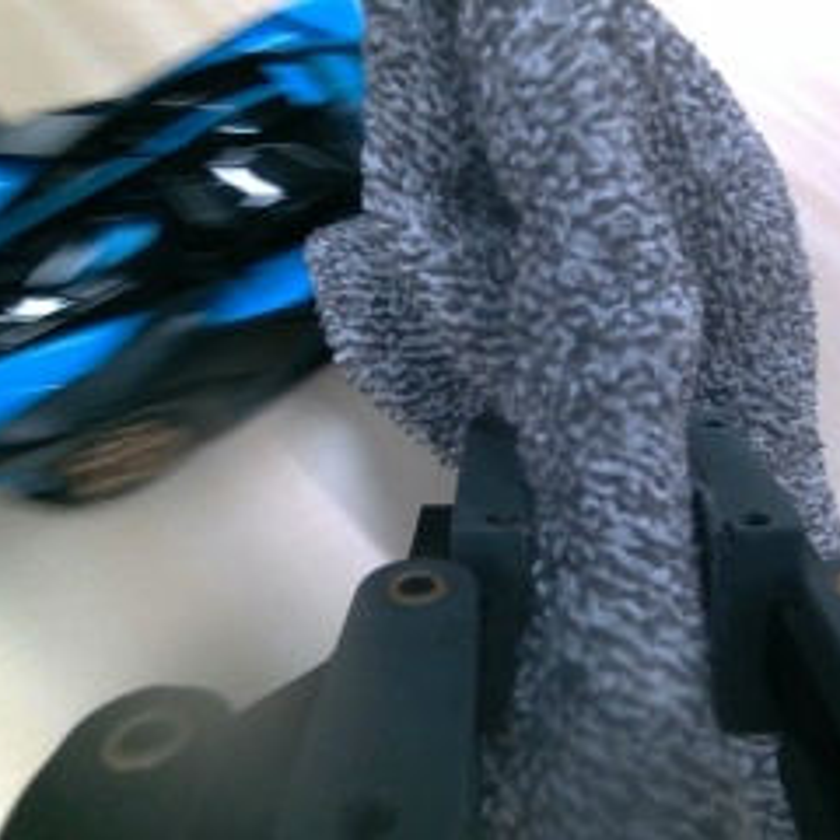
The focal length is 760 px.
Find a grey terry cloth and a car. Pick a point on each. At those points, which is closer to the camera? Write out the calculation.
Grey terry cloth: at (568, 281), depth ≈ 8.2 cm
Car: at (50, 313), depth ≈ 12.1 cm
Compare the depths: 8.2 < 12.1
Answer: grey terry cloth
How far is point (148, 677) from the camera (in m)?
0.122
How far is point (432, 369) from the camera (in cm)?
9.8
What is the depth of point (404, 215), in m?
0.092
